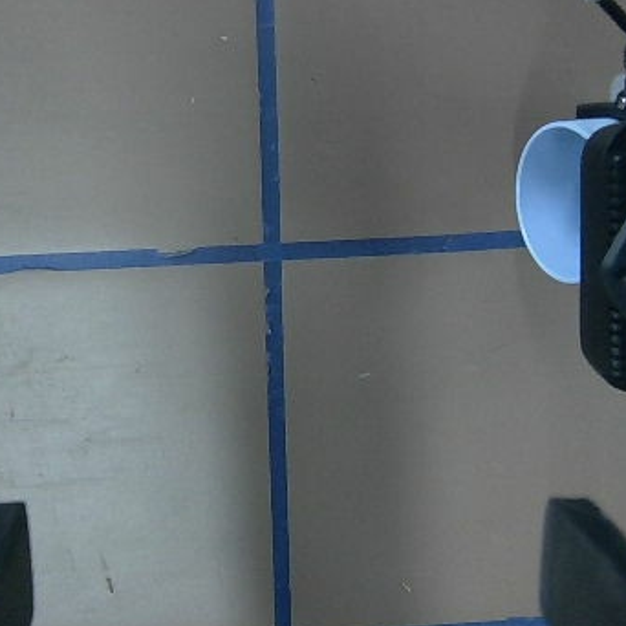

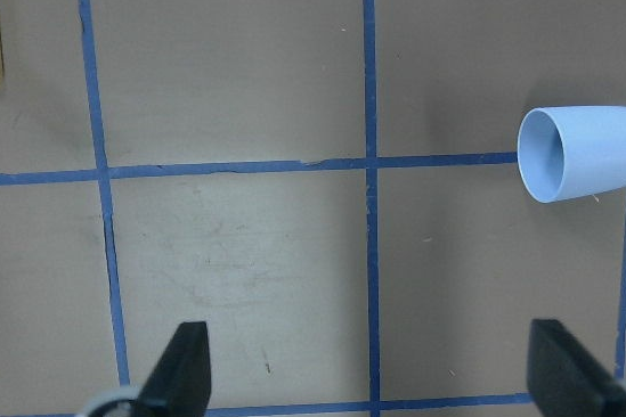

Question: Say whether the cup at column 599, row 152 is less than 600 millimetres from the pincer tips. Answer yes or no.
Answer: Yes.

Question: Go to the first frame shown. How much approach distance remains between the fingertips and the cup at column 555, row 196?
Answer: Around 308 millimetres.

